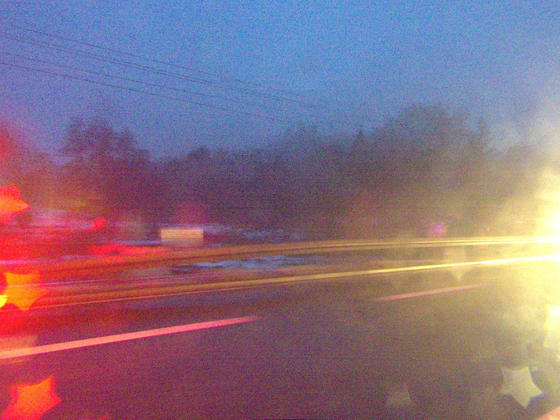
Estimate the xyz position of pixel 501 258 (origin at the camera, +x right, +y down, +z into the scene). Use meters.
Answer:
(8.30, 1.73, 12.60)

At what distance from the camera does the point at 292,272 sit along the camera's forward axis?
27.1 ft

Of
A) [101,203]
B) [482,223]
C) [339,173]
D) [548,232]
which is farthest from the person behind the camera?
[101,203]

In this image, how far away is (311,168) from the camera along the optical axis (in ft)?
185

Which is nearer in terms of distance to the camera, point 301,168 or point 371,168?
point 301,168

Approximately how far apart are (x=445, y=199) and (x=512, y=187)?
5514 mm

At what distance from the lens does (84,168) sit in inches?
2884

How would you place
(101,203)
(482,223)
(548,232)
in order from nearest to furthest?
(548,232)
(482,223)
(101,203)

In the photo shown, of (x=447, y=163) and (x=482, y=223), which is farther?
(x=447, y=163)

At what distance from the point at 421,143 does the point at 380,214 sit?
3262 cm

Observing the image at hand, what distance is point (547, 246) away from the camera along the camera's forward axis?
15.0 meters

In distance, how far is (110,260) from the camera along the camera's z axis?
6891 millimetres

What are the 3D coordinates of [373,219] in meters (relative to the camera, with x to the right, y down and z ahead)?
(8.24, 0.83, 29.89)

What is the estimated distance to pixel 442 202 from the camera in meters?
30.7

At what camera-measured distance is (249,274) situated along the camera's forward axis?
25.7ft

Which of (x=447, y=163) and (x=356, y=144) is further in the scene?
(x=356, y=144)

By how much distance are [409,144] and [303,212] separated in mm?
22052

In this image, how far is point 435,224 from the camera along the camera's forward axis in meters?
28.5

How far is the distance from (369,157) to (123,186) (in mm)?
52822

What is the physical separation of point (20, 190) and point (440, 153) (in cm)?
7591

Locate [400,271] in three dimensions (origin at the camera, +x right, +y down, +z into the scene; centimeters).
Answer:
(356, 175, 1001)

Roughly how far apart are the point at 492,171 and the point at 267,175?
46190mm

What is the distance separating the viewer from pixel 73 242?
2845 cm
